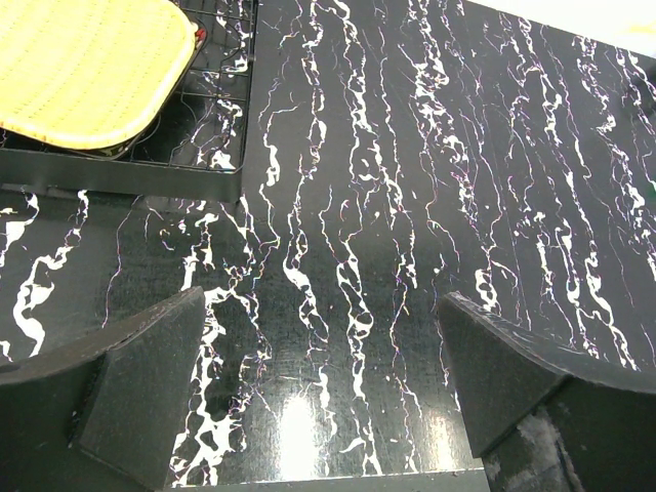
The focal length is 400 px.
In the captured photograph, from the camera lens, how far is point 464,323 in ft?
0.407

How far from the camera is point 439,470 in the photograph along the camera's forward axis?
35.9 cm

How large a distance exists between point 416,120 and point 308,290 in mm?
284

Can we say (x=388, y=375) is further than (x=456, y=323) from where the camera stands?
Yes

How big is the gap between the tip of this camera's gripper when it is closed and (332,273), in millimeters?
254

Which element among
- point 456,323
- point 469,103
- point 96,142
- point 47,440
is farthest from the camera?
point 469,103

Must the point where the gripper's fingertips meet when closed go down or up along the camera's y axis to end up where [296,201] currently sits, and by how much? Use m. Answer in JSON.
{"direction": "up", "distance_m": 0.070}

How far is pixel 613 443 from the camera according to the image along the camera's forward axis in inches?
2.47

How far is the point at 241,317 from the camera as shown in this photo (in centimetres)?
36.0

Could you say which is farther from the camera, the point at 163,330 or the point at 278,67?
the point at 278,67

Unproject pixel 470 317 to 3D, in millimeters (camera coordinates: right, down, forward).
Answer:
(42, 20, 120)

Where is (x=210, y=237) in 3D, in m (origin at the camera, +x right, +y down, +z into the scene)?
(-0.113, -0.012, 0.380)

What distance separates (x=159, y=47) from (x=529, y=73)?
562mm

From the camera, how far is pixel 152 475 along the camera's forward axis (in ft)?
0.333

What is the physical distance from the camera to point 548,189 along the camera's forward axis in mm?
548

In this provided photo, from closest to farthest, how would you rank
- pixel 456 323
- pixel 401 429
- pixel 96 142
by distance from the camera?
pixel 456 323 < pixel 96 142 < pixel 401 429

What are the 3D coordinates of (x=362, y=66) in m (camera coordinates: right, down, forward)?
(0.044, -0.247, 0.535)

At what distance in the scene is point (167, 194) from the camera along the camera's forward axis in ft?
1.207

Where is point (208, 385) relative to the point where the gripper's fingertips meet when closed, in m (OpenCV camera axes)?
(-0.098, 0.094, 0.181)

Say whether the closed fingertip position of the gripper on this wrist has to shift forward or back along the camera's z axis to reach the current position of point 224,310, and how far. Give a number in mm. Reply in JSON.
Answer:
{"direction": "forward", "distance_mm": 209}

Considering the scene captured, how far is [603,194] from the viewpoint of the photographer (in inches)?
22.75

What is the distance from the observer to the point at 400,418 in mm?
366

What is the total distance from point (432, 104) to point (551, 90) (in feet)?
0.818

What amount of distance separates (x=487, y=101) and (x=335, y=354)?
0.440m

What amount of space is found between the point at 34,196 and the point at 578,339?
582 mm

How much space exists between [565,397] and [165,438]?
9.9 cm
